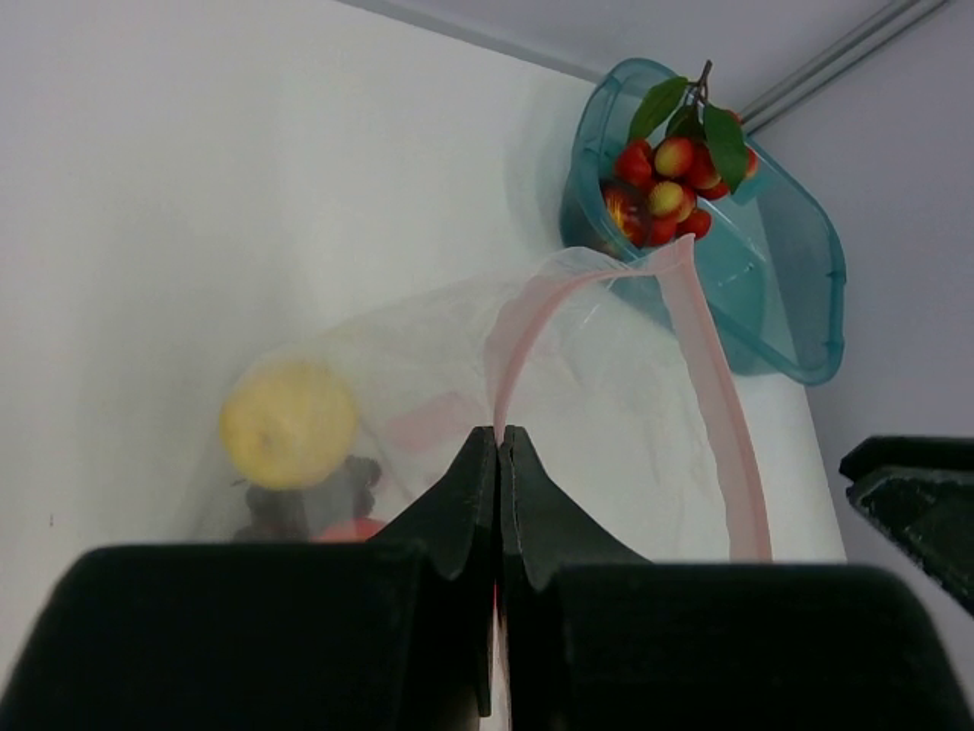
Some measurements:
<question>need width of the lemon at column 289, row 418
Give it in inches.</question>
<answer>approx. 2.8 in</answer>
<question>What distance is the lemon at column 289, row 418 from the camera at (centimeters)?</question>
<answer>approx. 31.1 cm</answer>
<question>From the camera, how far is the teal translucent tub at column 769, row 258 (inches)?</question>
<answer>approx. 29.2 in</answer>
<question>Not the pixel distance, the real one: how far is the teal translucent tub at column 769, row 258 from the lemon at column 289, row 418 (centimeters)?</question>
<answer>approx. 64.7 cm</answer>
